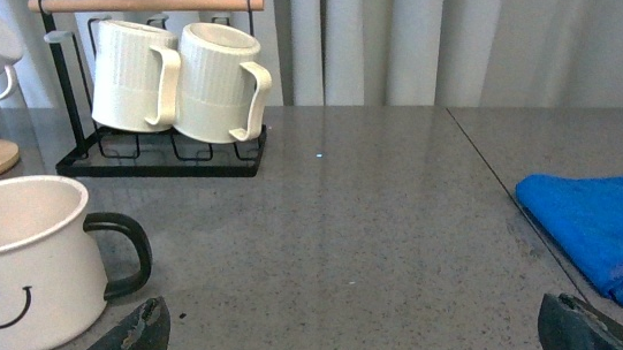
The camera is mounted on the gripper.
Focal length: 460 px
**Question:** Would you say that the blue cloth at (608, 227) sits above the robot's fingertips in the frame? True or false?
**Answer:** True.

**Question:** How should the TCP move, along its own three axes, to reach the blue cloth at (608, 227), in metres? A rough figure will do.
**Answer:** right by 0.24, down by 0.14, forward by 0.24

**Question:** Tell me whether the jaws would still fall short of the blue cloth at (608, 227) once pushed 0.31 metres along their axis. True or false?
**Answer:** False.

